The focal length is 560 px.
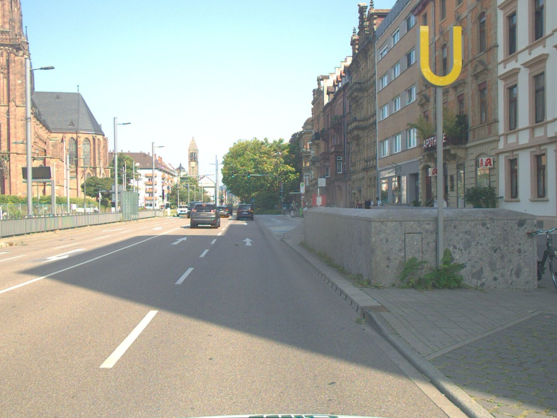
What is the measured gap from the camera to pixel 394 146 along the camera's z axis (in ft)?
167

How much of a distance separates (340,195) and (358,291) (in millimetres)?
67447

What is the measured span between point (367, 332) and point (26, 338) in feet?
13.4

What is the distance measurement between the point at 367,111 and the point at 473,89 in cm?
2852

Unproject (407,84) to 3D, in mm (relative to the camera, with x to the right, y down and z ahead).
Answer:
(10459, -9613, 45900)

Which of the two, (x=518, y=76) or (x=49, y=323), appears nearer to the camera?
(x=49, y=323)

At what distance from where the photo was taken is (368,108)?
60820 millimetres

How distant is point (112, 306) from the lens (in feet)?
28.0

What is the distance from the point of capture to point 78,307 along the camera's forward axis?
857 cm

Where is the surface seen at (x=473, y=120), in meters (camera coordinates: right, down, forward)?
(11.28, -4.87, 32.74)

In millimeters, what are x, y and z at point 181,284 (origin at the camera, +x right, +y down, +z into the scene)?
(-1923, 1424, 11071)

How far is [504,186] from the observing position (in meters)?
29.4

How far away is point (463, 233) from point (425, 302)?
237 centimetres

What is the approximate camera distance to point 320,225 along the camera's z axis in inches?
676

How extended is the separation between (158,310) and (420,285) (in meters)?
4.64

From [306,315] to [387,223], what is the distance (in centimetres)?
289

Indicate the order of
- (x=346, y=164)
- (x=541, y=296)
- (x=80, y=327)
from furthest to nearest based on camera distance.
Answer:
(x=346, y=164), (x=541, y=296), (x=80, y=327)

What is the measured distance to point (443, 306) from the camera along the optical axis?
8.21m

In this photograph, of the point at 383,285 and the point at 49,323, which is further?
the point at 383,285

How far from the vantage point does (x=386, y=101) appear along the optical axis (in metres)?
52.3

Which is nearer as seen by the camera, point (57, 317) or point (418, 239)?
point (57, 317)

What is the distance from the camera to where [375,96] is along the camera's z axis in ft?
188

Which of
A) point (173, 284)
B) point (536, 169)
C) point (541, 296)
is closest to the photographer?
point (541, 296)
